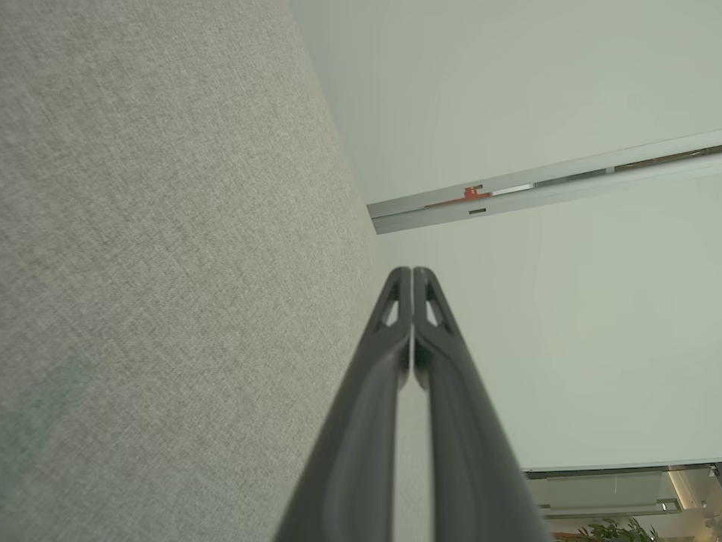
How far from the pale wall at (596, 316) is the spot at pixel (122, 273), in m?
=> Roughly 0.934 meters in a straight line.
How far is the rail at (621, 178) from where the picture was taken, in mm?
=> Somewhere near 632 millimeters.
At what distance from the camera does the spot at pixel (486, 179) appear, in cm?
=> 69.6 centimeters from the camera.
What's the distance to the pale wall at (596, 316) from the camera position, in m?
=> Maybe 0.816 meters.
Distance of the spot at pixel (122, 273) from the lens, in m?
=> 0.159 meters from the camera.
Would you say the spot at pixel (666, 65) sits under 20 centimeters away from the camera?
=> no
